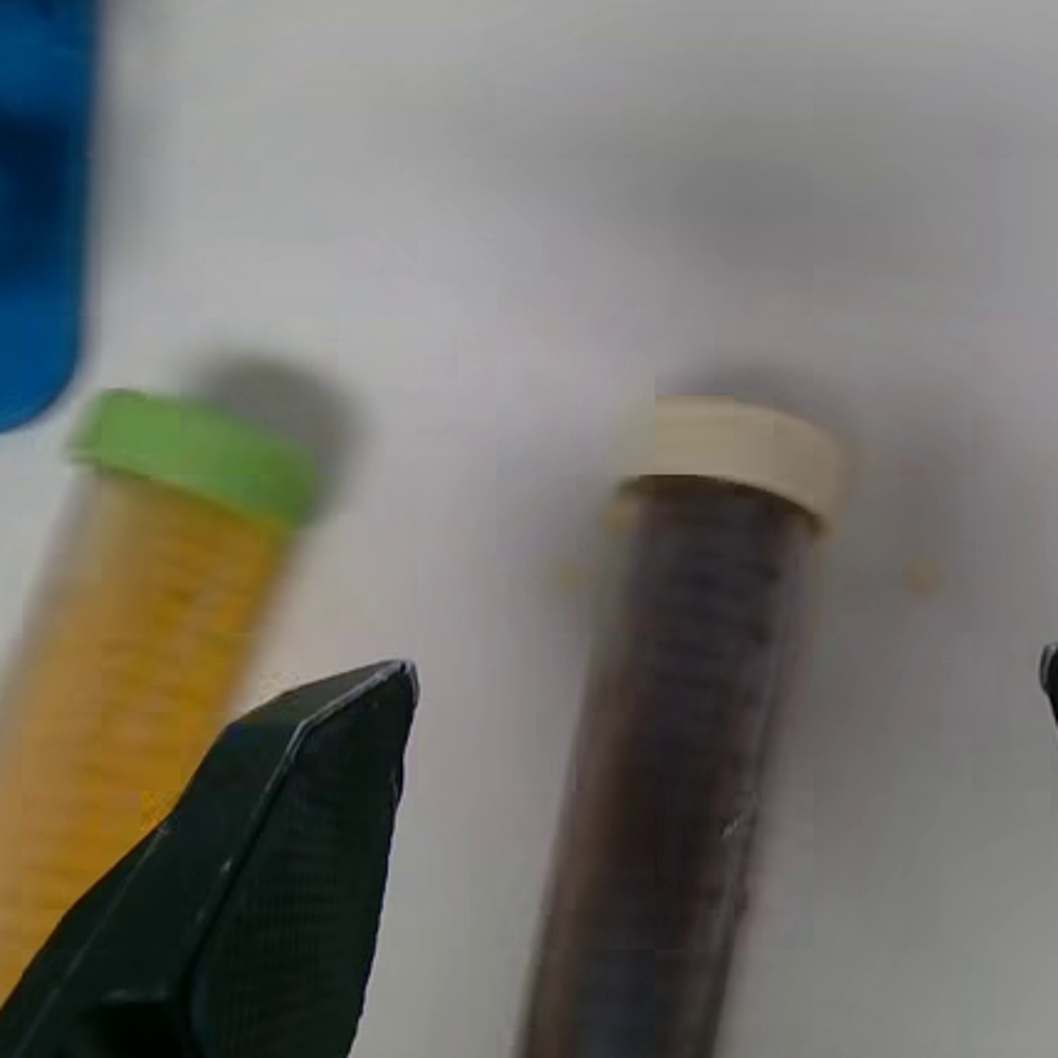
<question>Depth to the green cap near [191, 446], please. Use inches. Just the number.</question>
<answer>6</answer>
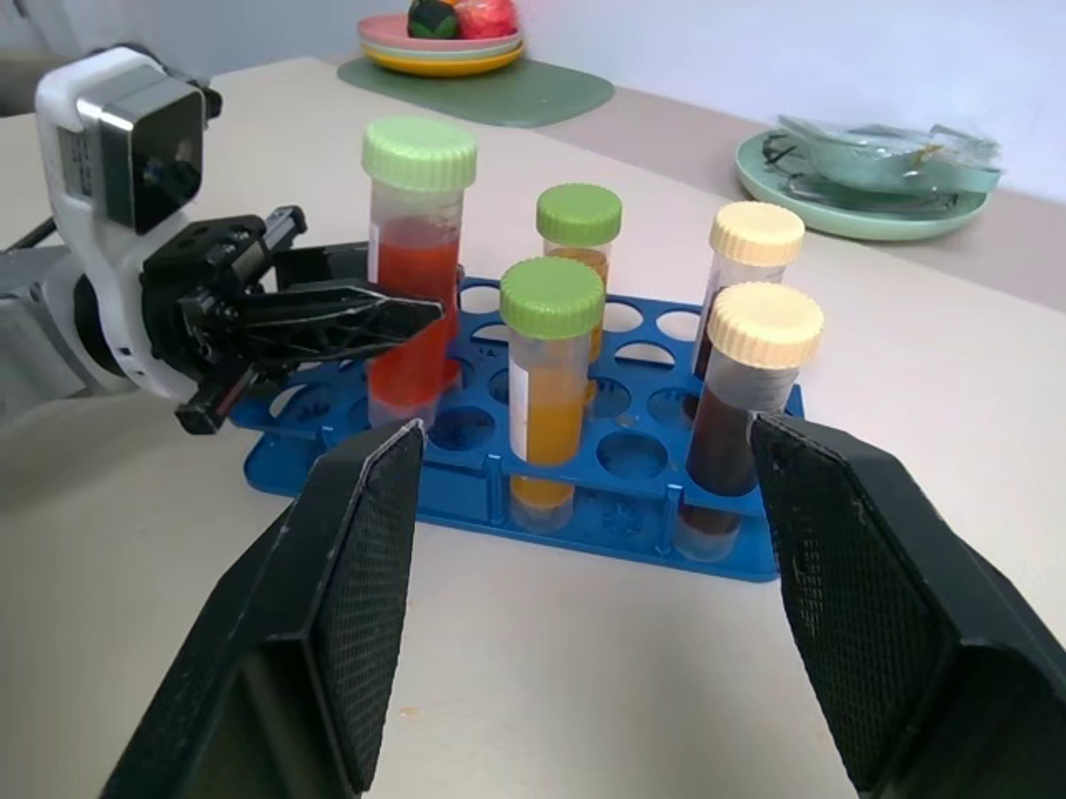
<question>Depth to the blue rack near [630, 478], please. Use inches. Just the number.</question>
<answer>10</answer>
